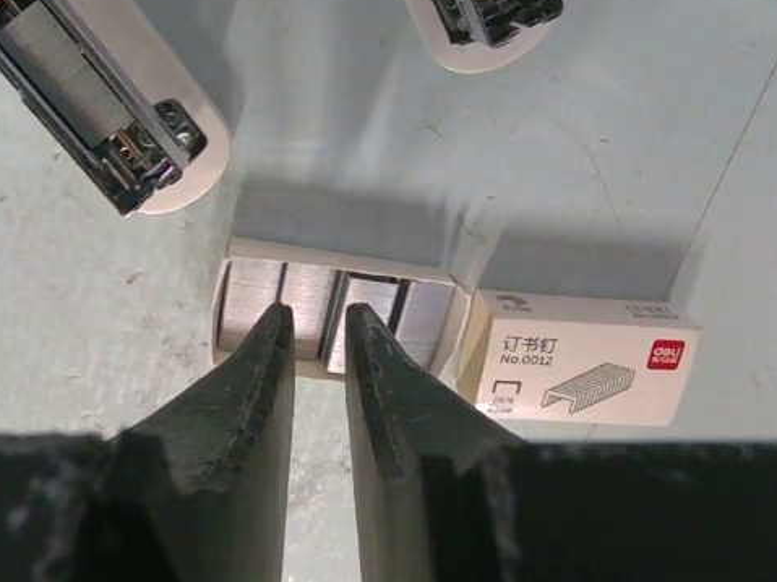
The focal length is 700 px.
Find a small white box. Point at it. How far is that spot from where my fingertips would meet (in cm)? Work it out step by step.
Where the fingertips would meet: at (317, 320), depth ≈ 14.9 cm
Small white box: at (570, 357), depth ≈ 17.0 cm
Ahead = object depth − fingertip depth = 17.0 − 14.9 = 2.1 cm
Right of the fingertips ≈ 6.2 cm
Down from the fingertips ≈ 1.2 cm
Distance = √(ahead² + right² + down²) = √(2.1² + 6.2² + 1.2²) = 6.7 cm
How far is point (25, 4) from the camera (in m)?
0.127
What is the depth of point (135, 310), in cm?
17.6
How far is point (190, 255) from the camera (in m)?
0.172
